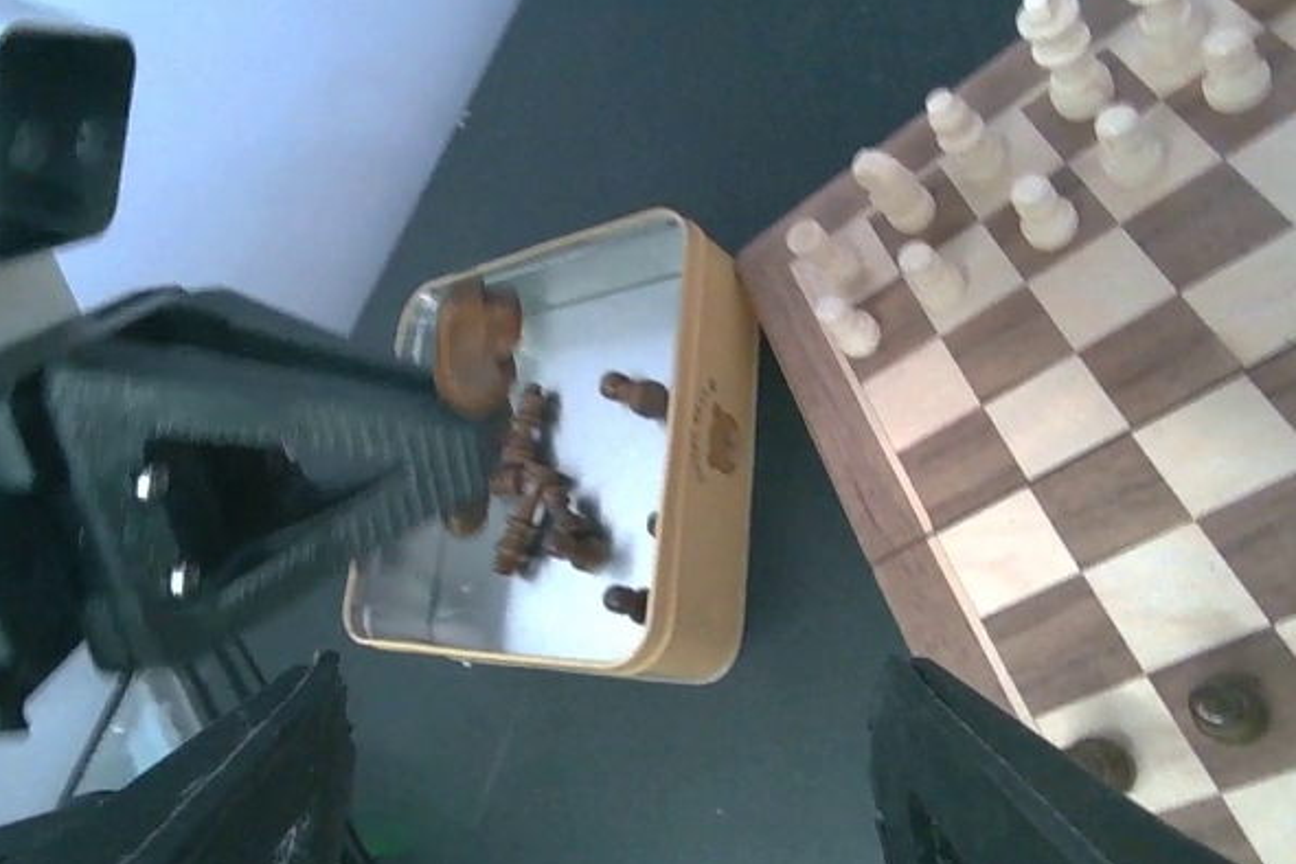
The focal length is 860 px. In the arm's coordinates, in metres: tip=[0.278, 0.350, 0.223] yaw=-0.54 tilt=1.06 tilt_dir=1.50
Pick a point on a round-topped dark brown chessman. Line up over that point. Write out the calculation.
Round-topped dark brown chessman: at (1108, 759)
Going straight down, the gripper lands at: (1079, 767)
Error right in the image: about 0.014 m
Error up in the image: about 0.000 m
Image right, in the arm's axes = (cos(yaw), sin(yaw)) = (cos(-0.54), sin(-0.54)) = (0.858, -0.514)
Image up, in the arm's axes = (-sin(yaw), cos(yaw)) = (0.514, 0.858)
Move = error right * image right + error up * image up = 0.014 * (0.858, -0.514) + 0.000 * (0.514, 0.858) = (0.012, -0.007) m
Target = tip + move = (0.278, 0.350) + (0.012, -0.007) = (0.290, 0.343) m
Length of the move = sqrt(0.012^2 + (-0.007)^2) = 0.014 m
Lined up to begin with (within 0.02 m)? 0.014 < 0.02, so yes
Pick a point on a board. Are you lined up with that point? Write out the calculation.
Board: at (1060, 459)
Going straight down, the gripper lands at: (1079, 767)
Error right in the image: about 0.018 m, ignoring height (the point only appears left of the landing spot because of the viewpoint)
Error up in the image: about 0.082 m
Image right, in the arm's axes = (cos(yaw), sin(yaw)) = (cos(-0.54), sin(-0.54)) = (0.858, -0.514)
Image up, in the arm's axes = (-sin(yaw), cos(yaw)) = (0.514, 0.858)
Move = error right * image right + error up * image up = 0.018 * (0.858, -0.514) + 0.082 * (0.514, 0.858) = (0.058, 0.061) m
Target = tip + move = (0.278, 0.350) + (0.058, 0.061) = (0.336, 0.411) m
Length of the move = sqrt(0.058^2 + 0.061^2) = 0.084 m
Lined up (within 0.02 m)? 0.084 >= 0.02, so no
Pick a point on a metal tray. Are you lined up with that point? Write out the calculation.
Metal tray: at (601, 299)
Going straight down, the gripper lands at: (1079, 767)
Error right in the image: about -0.170 m
Error up in the image: about 0.223 m
Image right, in the arm's axes = (cos(yaw), sin(yaw)) = (cos(-0.54), sin(-0.54)) = (0.858, -0.514)
Image up, in the arm's axes = (-sin(yaw), cos(yaw)) = (0.514, 0.858)
Move = error right * image right + error up * image up = -0.170 * (0.858, -0.514) + 0.223 * (0.514, 0.858) = (-0.031, 0.279) m
Target = tip + move = (0.278, 0.350) + (-0.031, 0.279) = (0.247, 0.629) m
Length of the move = sqrt((-0.031)^2 + 0.279^2) = 0.281 m
Lined up (within 0.02 m)? 0.281 >= 0.02, so no
